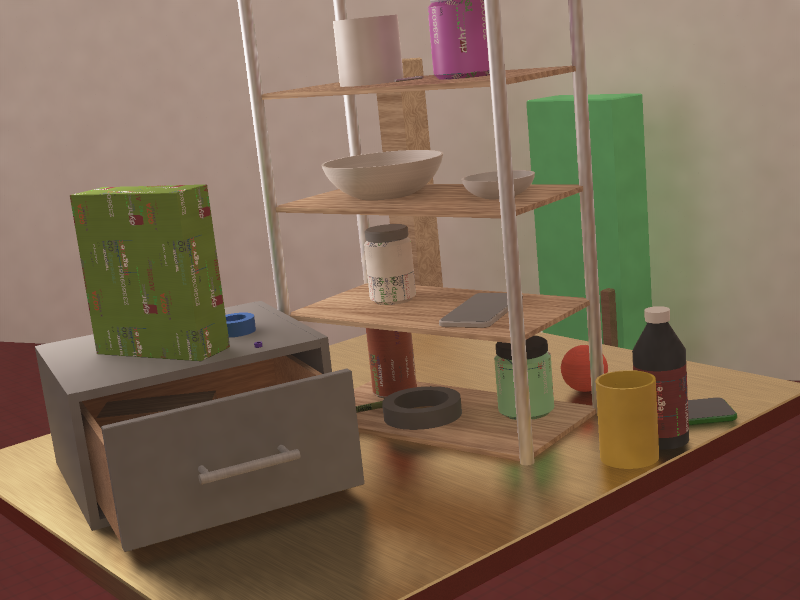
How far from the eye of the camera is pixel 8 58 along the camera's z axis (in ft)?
15.319

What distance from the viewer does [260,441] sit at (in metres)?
1.241

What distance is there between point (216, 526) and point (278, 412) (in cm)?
15.2

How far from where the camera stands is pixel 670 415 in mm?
1342

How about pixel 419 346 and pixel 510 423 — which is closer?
pixel 510 423

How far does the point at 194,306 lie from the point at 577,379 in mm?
559

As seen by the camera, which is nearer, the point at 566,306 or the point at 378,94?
the point at 566,306

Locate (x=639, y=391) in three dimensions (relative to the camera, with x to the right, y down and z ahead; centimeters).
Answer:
(27.8, 10.6, 128.5)

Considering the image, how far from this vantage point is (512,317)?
130.5cm

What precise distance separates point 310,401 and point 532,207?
0.351m

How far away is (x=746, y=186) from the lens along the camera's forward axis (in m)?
3.482

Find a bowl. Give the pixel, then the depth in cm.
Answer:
(492, 187), 135.9 cm

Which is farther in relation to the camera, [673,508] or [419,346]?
[673,508]

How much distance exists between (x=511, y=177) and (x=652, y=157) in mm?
2443

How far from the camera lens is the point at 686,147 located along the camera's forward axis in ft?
11.588

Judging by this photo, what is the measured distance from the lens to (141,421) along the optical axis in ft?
3.862

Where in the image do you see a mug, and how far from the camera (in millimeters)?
(368, 50), 1420 millimeters

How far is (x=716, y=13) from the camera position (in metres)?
3.388

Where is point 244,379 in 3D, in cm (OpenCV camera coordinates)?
(-21.0, 10.7, 149.9)
